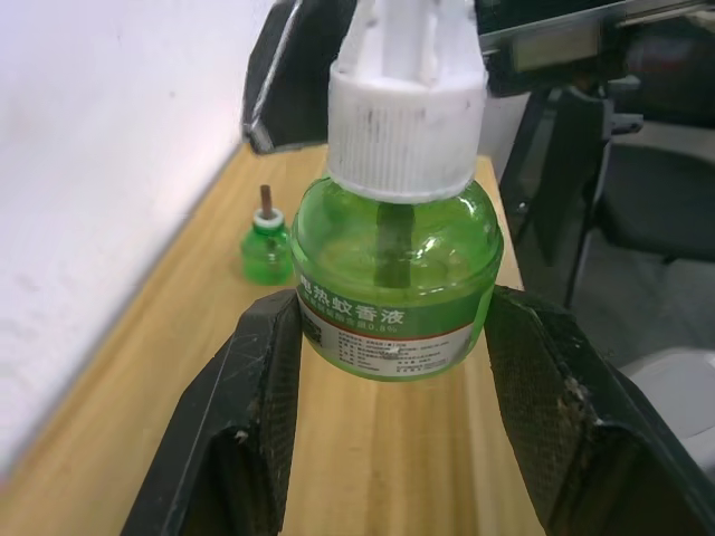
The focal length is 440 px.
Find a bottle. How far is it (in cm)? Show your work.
Pixel: (398, 245)
Edge pixels: (307, 190), (482, 190)
Apparent size = 482 - 307 = 175 px
Real size ≈ 3.1 cm
Distance from the camera = focal length * real size / apparent size = 440 * 3.1 / 175 = 7.8 cm
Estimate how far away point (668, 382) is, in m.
0.294
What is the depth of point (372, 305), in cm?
7.4
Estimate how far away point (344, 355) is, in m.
0.083
